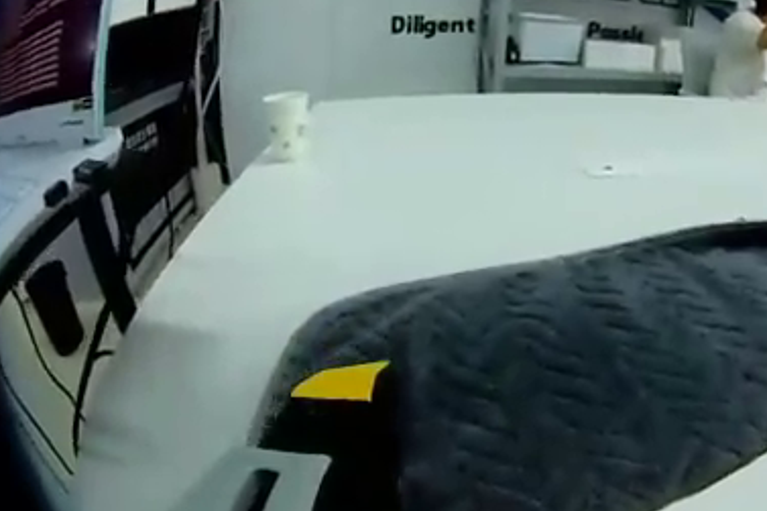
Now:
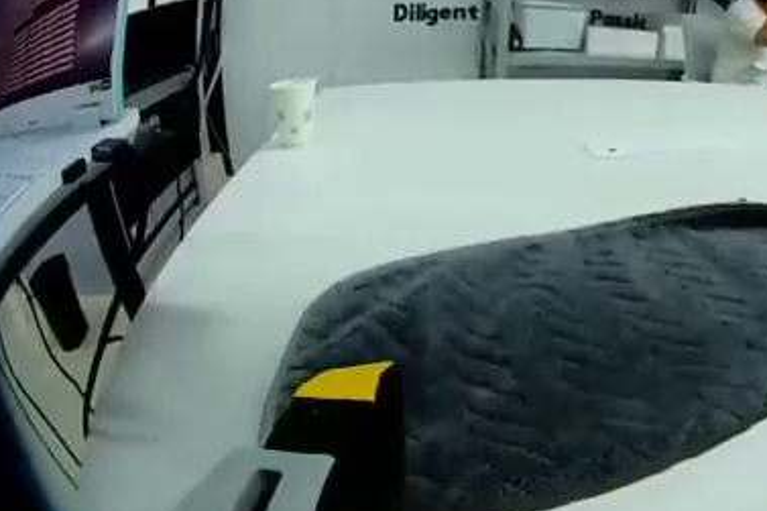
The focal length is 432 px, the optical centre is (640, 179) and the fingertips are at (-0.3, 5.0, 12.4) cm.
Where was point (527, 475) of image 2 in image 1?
out of view
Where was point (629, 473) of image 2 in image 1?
out of view
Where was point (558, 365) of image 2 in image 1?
[549, 400]
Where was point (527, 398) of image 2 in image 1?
[518, 435]
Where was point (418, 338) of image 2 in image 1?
[402, 369]
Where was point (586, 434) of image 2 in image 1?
[578, 474]
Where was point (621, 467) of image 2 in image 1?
[613, 509]
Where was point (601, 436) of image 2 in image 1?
[593, 477]
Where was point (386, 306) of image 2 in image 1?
[372, 335]
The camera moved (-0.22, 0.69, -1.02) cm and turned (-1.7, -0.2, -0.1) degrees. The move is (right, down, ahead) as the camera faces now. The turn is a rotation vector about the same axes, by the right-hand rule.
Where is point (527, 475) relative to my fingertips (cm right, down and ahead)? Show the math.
Same point in image 1: out of view, so can't triangulate
Depth by eye ≈ 13.0 cm
Right of the camera ≈ -4.2 cm
Down from the camera ≈ 11.1 cm
From the fingertips = (right, down, depth) − fingertips = (-4.2, 11.1, 13.0) − (-0.3, 5.0, 12.4) = (-3.9, 6.1, 0.6) cm
Is that point where the fingertips would close? no
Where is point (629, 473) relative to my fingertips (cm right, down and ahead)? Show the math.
Same point in image 1: out of view, so can't triangulate
Depth by eye ≈ 14.1 cm
Right of the camera ≈ -0.4 cm
Down from the camera ≈ 11.5 cm
From the fingertips = (right, down, depth) − fingertips = (-0.4, 11.5, 14.1) − (-0.3, 5.0, 12.4) = (-0.1, 6.5, 1.7) cm
Is that point where the fingertips would close? no
